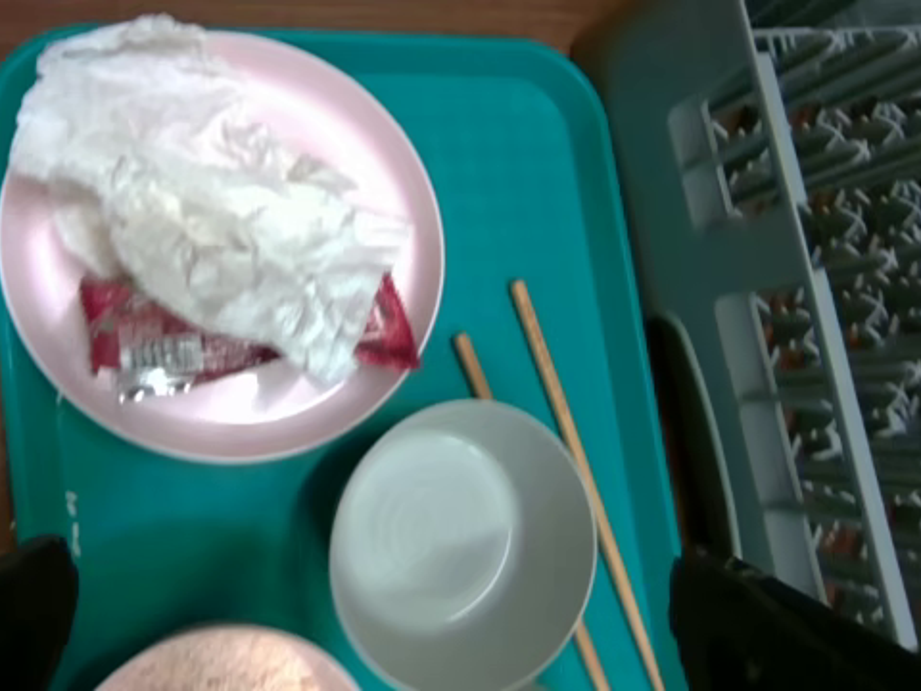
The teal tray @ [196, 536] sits twenty centimetres from the gripper's fingertips.
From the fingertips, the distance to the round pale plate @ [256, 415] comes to nineteen centimetres.
